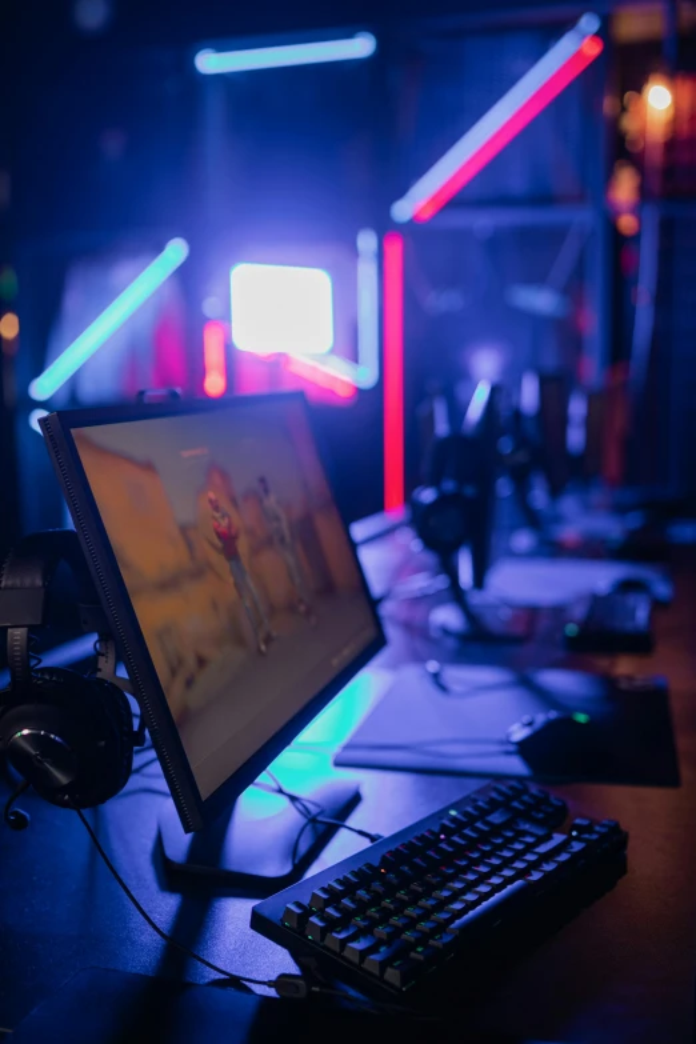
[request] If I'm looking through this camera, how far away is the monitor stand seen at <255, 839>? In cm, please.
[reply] The depth is 156.4 cm.
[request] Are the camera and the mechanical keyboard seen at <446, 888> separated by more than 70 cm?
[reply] Yes.
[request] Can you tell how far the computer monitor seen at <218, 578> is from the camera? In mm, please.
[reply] Around 1551 mm.
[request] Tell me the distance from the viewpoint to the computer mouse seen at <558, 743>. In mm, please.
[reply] Somewhere near 1783 mm.
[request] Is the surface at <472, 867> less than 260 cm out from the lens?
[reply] Yes.
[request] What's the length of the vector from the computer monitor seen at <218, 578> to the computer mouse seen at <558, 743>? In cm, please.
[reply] It's about 46.5 cm.
